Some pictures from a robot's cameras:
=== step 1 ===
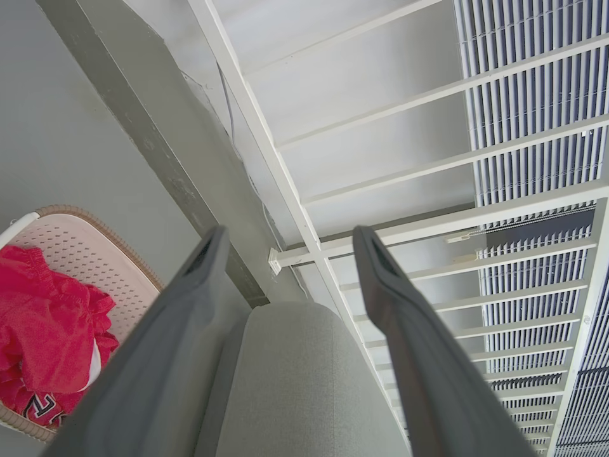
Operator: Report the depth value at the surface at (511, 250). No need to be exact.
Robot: 100 centimeters
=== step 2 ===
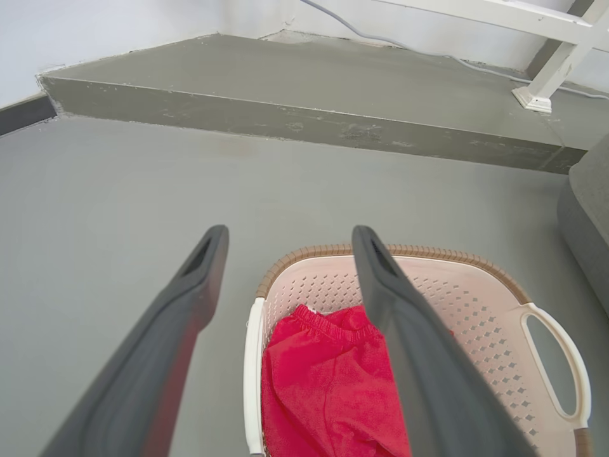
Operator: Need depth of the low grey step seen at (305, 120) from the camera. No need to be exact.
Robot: 56 centimeters
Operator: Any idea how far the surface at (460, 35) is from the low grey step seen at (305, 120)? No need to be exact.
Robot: 51 centimeters
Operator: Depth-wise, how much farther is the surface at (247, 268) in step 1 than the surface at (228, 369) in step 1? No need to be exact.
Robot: 21 centimeters
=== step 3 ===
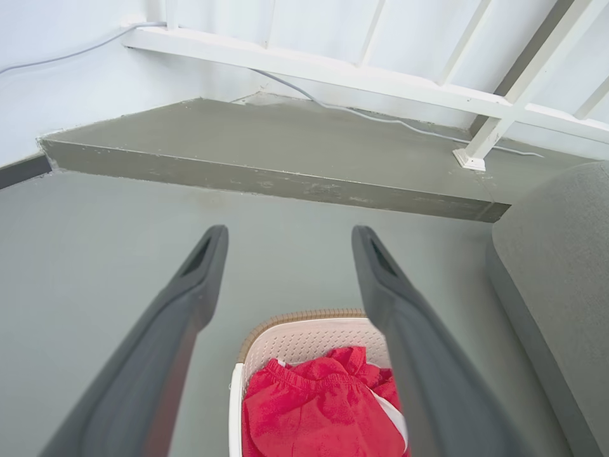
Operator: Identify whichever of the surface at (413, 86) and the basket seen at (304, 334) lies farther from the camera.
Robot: the surface at (413, 86)
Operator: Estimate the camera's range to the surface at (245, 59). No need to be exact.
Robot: 57 centimeters
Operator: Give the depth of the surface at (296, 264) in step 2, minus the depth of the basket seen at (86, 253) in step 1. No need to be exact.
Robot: -9 centimeters
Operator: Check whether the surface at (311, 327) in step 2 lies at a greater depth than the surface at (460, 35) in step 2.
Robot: no
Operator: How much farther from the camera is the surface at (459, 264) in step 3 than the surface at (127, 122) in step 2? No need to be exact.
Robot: 17 centimeters
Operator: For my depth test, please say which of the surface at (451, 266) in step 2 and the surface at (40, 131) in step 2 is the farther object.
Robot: the surface at (40, 131) in step 2
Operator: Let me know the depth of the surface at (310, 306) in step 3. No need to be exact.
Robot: 54 centimeters
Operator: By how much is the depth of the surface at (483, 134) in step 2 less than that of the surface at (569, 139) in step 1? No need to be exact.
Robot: 16 centimeters
